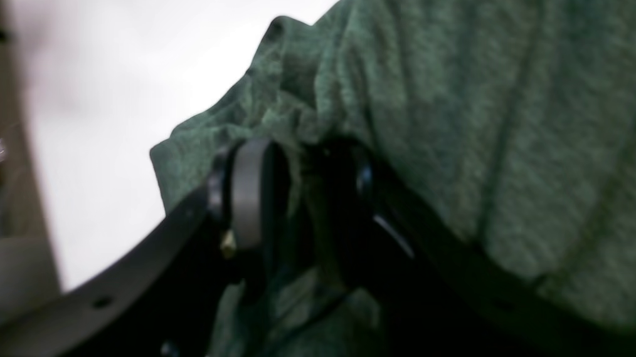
range pixel [26, 153] to pixel [409, 227] (cm) = 174.3
d(pixel [31, 178], pixel [214, 207]) (cm) = 168.9
farther one between pixel [214, 207] and pixel [31, 178] = pixel [31, 178]
larger camera distance pixel [26, 153] or pixel [409, 227] = pixel [26, 153]
viewer distance to pixel [246, 226] (cm) = 8.3
